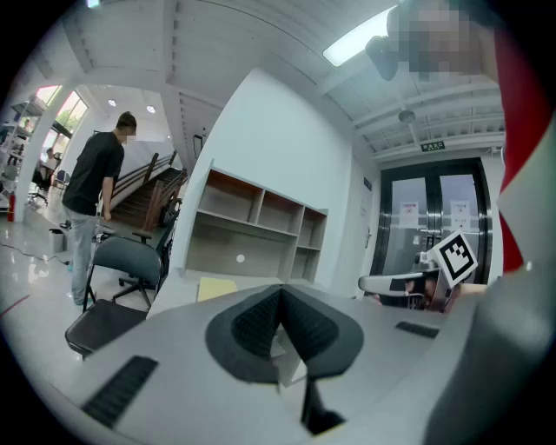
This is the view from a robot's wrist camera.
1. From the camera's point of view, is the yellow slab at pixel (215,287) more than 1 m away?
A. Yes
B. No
B
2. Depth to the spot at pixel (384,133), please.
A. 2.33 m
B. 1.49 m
B
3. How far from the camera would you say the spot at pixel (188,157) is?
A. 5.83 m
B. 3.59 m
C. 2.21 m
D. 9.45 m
B
